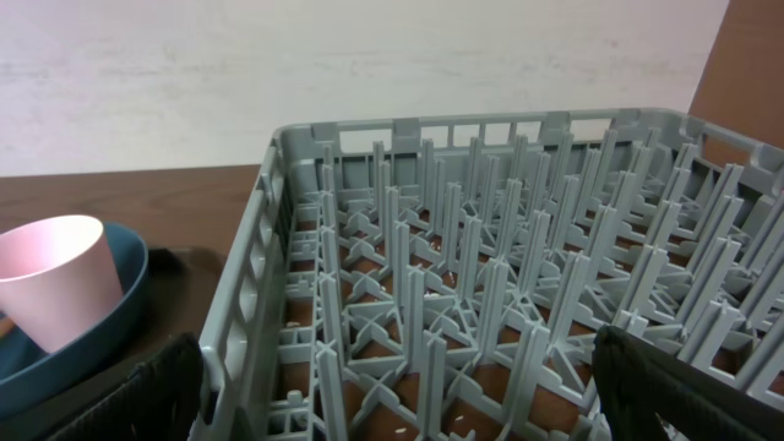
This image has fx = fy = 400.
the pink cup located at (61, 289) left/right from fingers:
Left by 21.1 centimetres.
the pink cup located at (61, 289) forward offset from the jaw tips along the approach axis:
13.8 centimetres.
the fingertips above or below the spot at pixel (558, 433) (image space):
Above.
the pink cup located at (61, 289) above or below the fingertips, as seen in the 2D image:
Above.
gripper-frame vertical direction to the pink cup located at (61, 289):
Down.
